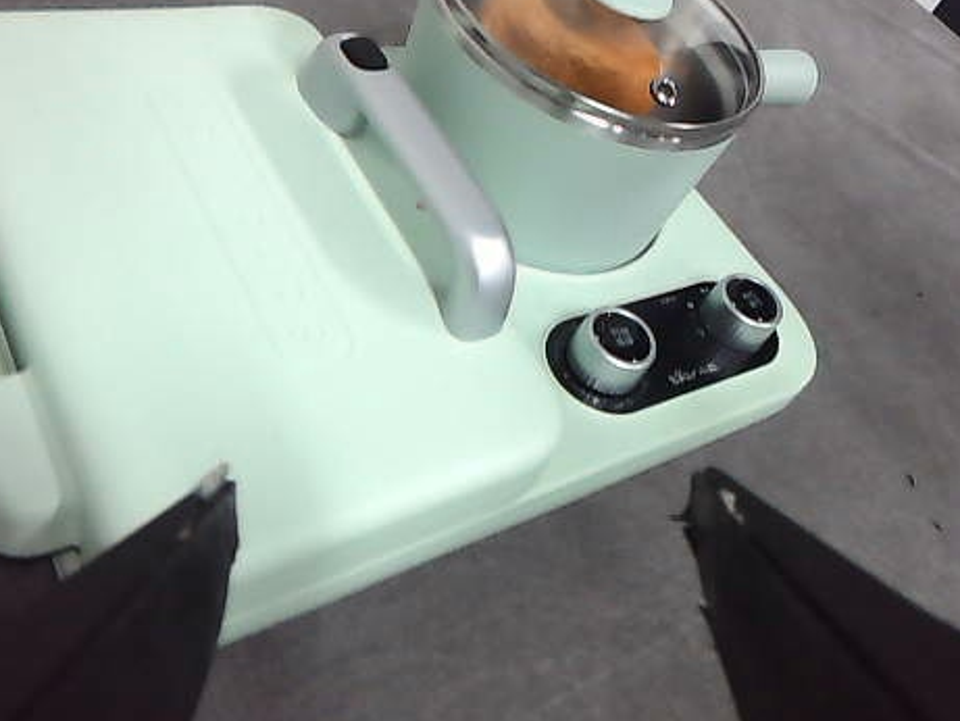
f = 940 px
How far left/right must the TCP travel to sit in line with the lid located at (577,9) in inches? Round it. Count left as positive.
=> -2
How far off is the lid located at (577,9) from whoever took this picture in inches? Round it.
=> 16
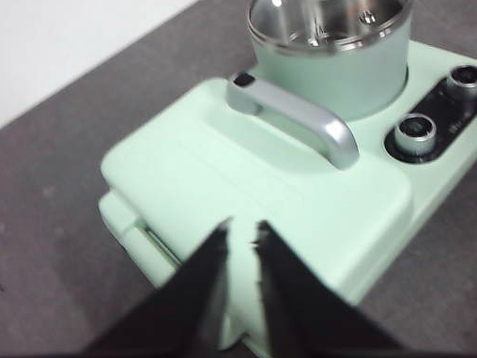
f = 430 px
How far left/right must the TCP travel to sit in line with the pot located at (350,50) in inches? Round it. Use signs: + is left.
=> -4
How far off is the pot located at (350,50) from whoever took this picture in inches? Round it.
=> 14
